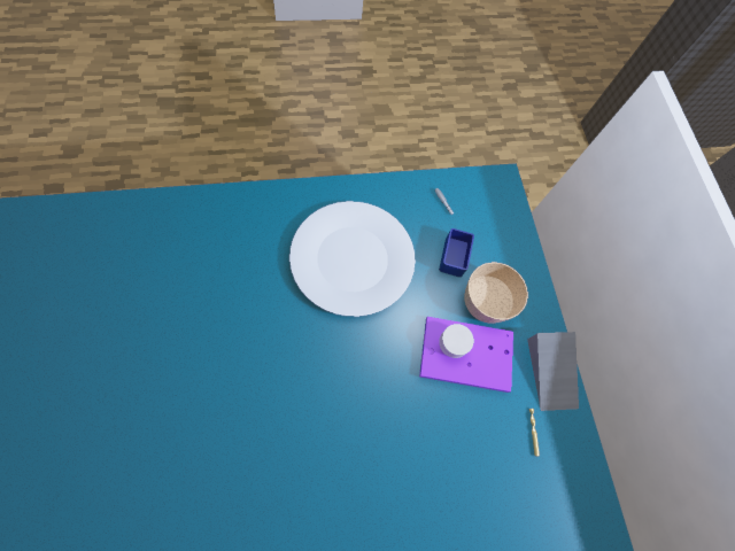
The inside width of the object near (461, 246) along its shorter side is 4 cm.
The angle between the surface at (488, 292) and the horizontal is 0 degrees.
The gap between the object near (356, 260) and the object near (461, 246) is 5 cm.
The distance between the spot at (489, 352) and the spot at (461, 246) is 20 cm.
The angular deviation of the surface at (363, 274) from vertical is 90 degrees.
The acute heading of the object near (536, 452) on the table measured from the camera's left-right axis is 90 degrees.
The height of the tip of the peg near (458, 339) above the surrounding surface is 3 cm.
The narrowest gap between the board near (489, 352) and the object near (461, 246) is 9 cm.
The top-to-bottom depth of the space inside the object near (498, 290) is 4 cm.
